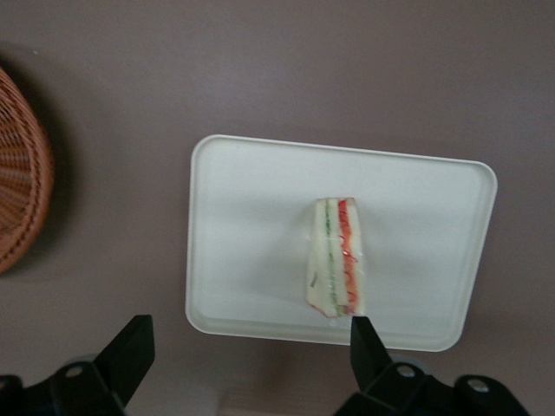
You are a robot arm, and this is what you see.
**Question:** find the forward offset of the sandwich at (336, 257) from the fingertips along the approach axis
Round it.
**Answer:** 22 cm

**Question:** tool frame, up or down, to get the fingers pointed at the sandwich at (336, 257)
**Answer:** Down

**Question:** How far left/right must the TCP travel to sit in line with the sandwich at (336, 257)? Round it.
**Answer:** Right by 8 cm

